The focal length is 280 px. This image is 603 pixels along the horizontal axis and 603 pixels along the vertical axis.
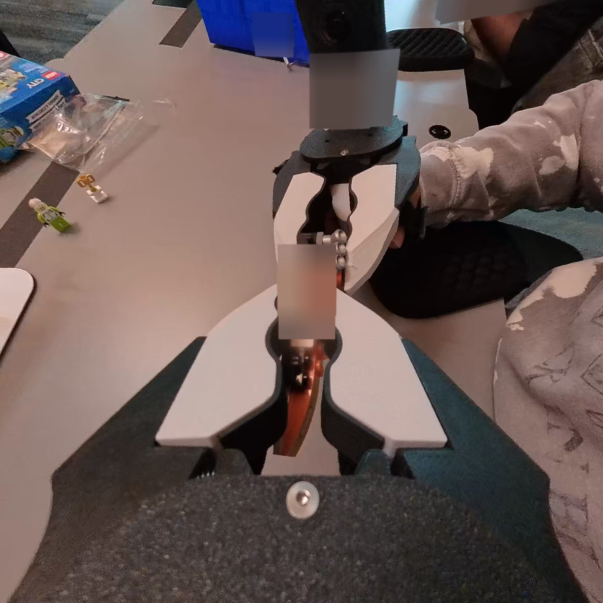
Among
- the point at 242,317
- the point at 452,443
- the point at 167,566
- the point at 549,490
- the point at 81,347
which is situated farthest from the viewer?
the point at 81,347

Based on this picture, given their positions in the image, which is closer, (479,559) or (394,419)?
(479,559)

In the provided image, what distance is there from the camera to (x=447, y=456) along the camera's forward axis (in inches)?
2.31

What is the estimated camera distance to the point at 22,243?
342 mm

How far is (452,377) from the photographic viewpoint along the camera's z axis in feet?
0.897

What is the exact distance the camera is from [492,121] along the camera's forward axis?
0.644m

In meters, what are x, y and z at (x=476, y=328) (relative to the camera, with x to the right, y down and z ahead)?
(0.193, 0.030, 0.297)

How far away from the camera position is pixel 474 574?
39mm

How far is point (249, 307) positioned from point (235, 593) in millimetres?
82

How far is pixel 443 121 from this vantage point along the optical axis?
461mm

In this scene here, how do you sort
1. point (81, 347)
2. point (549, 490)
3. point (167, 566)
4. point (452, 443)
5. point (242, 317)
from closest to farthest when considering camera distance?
point (167, 566)
point (452, 443)
point (242, 317)
point (549, 490)
point (81, 347)

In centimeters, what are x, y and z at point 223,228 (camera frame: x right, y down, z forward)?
(-9.9, -9.2, 35.6)

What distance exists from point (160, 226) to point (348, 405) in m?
0.364

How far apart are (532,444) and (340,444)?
0.751 feet

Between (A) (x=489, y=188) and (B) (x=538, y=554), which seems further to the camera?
(A) (x=489, y=188)

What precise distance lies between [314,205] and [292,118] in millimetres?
373

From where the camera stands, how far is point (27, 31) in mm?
1988

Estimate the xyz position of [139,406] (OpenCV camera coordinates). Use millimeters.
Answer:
(-41, 26, 69)

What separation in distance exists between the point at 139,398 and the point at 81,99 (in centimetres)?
55.7

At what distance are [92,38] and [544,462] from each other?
95.3 centimetres

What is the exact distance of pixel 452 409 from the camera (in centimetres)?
6.9

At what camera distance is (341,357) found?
0.085 meters

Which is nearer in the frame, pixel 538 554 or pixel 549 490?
pixel 538 554
